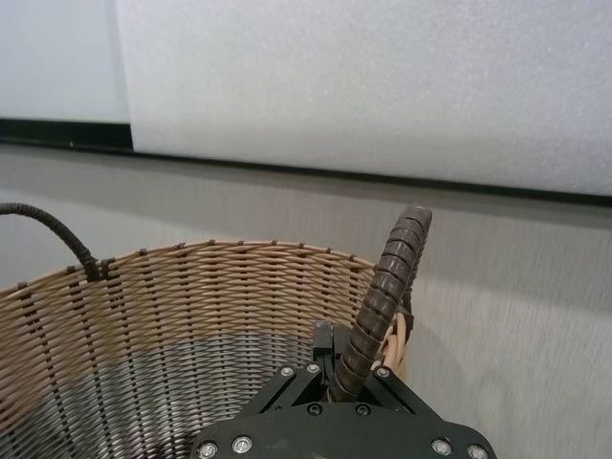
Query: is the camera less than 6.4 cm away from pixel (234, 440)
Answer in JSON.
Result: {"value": false}
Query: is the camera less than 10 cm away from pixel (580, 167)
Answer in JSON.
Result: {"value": false}
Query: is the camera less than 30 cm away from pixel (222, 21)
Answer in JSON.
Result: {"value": false}
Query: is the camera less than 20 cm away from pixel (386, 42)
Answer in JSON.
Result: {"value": false}
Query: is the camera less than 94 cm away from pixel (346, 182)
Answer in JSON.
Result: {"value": true}
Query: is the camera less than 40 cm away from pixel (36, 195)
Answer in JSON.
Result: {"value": false}
